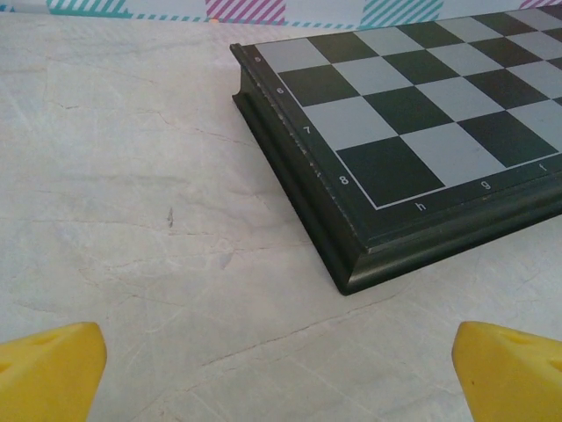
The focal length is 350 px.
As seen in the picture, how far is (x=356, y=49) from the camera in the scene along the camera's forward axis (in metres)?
0.248

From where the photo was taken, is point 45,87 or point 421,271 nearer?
point 421,271

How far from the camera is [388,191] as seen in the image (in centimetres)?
16.1

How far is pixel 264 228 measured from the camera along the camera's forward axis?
0.638 ft

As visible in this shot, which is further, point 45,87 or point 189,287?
point 45,87

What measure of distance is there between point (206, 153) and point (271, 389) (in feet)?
0.493

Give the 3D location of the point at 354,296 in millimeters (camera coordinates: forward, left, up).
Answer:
(171, -39, -42)

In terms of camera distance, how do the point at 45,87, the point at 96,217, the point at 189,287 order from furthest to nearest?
the point at 45,87 → the point at 96,217 → the point at 189,287

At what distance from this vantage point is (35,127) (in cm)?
23.9

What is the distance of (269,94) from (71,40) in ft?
0.786

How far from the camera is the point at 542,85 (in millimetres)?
231

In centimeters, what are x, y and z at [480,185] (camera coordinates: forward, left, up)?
(16.7, -10.0, 1.3)

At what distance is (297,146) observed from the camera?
0.584 ft

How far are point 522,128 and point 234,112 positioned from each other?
18.8 cm

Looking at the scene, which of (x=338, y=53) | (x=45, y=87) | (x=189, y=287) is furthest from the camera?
(x=45, y=87)

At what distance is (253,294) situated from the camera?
168 mm

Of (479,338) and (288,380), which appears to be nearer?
(479,338)

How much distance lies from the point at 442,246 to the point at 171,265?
0.142m

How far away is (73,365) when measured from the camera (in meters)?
0.082

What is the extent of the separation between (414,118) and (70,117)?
23.5cm

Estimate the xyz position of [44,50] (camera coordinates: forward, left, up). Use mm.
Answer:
(306, 208, 145)

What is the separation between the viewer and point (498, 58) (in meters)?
0.252

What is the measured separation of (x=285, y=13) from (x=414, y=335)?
36.5 centimetres
